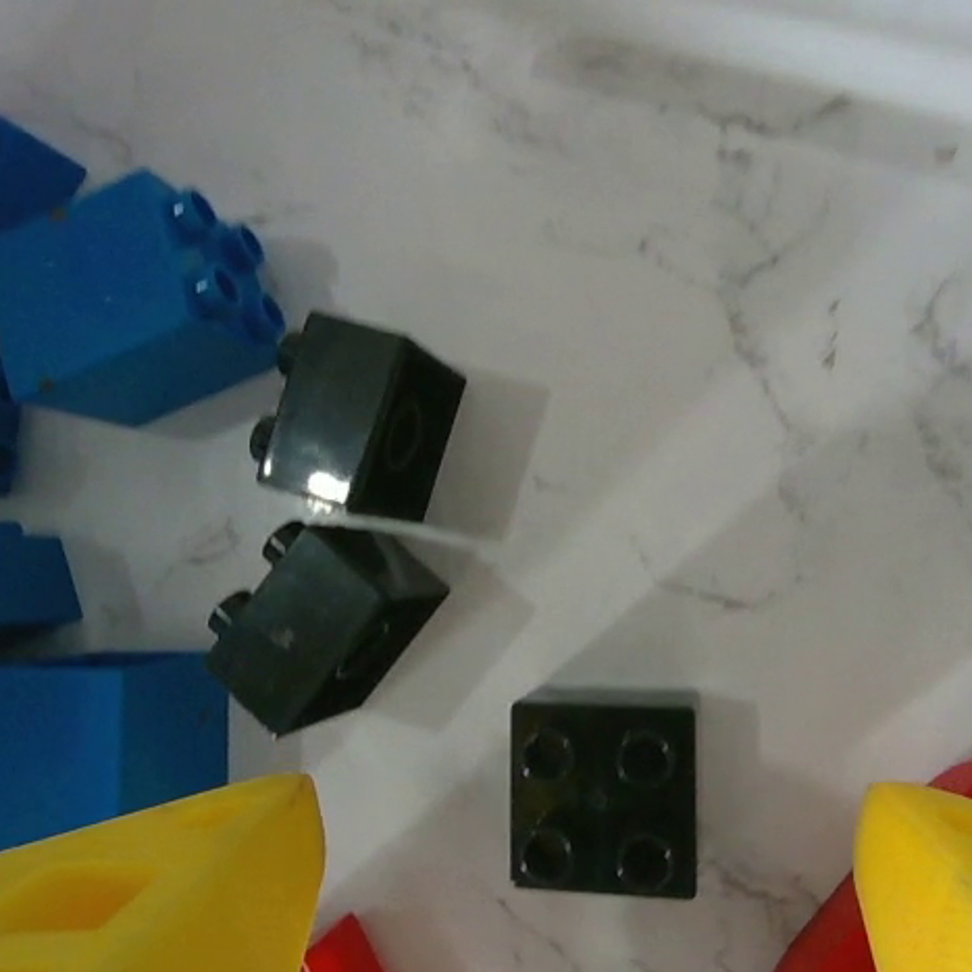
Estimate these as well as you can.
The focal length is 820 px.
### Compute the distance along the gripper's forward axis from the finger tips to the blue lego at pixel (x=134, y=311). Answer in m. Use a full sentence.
Looking down the gripper's axis, the fingertips are behind the blue lego at pixel (x=134, y=311) by 0.076 m.

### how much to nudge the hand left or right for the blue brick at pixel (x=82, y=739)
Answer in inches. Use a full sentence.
The off-center distance of the blue brick at pixel (x=82, y=739) from the gripper centerline is 3.5 in to the left.

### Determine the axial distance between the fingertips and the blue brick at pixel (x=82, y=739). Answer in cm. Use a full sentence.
Looking down the gripper's axis, the fingertips are behind the blue brick at pixel (x=82, y=739) by 4.0 cm.

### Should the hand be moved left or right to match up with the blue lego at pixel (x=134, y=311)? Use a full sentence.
Compared with the jaws, the blue lego at pixel (x=134, y=311) is off to the left.

